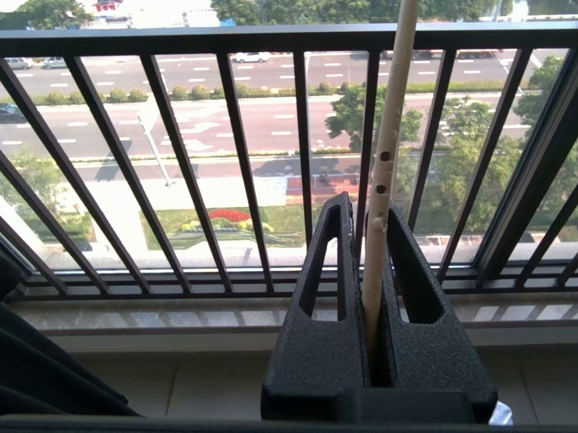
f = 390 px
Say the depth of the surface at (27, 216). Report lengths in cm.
~110.2 cm
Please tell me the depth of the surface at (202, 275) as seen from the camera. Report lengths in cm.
~125.3 cm
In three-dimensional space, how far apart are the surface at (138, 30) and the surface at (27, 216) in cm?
~71.5 cm
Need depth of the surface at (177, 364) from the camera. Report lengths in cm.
~141.4 cm
